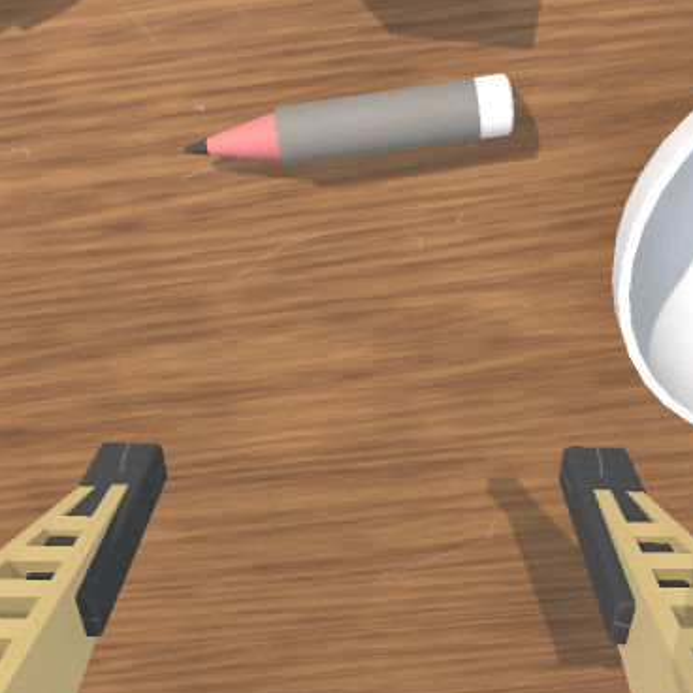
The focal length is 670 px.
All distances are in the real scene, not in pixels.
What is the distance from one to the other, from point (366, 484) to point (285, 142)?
156 mm

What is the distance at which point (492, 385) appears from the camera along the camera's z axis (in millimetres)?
266

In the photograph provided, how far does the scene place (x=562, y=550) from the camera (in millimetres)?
311

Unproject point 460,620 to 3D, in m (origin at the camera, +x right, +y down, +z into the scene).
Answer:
(0.056, 0.132, 0.337)

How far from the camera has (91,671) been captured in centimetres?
36.3

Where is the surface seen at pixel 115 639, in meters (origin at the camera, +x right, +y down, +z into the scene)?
(-0.113, 0.143, 0.350)

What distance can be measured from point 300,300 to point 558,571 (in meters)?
0.18

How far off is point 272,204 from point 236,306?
4.3cm

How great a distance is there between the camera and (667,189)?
0.21 meters

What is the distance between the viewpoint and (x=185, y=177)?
0.741 ft

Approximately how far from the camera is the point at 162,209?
0.762 ft

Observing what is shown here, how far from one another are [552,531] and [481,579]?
4.2 centimetres

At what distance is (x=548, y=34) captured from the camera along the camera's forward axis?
0.20m

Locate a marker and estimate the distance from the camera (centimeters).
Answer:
[371, 123], 19.6 centimeters

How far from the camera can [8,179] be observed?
0.23 metres
